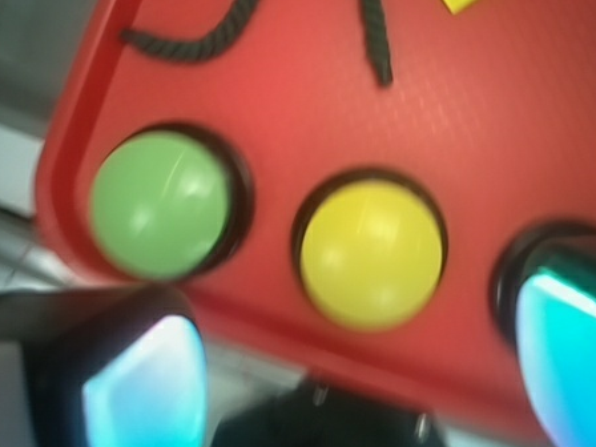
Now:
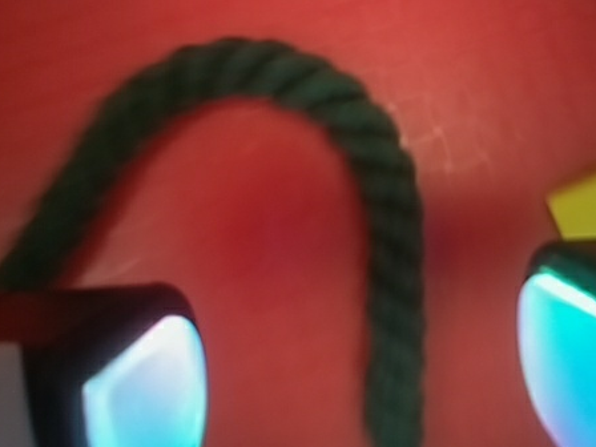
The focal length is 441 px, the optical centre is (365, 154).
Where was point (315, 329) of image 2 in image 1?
[344, 40]
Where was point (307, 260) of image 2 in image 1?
[337, 13]
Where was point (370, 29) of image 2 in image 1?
out of view
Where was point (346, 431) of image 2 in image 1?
[362, 81]
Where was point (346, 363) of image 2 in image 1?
[358, 52]
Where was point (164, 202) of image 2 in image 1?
out of view
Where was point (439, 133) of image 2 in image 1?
out of view
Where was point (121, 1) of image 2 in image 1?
out of view
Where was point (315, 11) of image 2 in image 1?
out of view
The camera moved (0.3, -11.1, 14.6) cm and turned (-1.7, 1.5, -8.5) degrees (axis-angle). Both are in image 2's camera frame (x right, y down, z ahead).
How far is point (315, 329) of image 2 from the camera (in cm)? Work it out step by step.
Match in image 1: (344, 40)
Lens distortion: small
Corrected for the turn = (344, 40) rotated by (1.7, -1.5, 8.5) degrees = (350, 23)
Disparity in y = 23 - 329 = -306 px
Pixels from centre = 23 - 154 = -131 px
Depth = (focal length × move down - pixels from centre × move ahead) / disparity = (441 × (-11.1) - (-131) × 14.6) / (-306) = (-4895.1 - (-1912.6)) / (-306) = -2982.5 / (-306) = 9.7 cm
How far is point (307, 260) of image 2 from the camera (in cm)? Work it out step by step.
Match in image 1: (337, 13)
Lens distortion: small
Corrected for the turn = (337, 13) rotated by (1.7, -1.5, 8.5) degrees = (347, -5)
Disparity in y = -5 - 260 = -265 px
Pixels from centre = -5 - 154 = -159 px
Depth = (focal length × move down - pixels from centre × move ahead) / disparity = (441 × (-11.1) - (-159) × 14.6) / (-265) = (-4895.1 - (-2321.4)) / (-265) = -2573.7 / (-265) = 9.7 cm
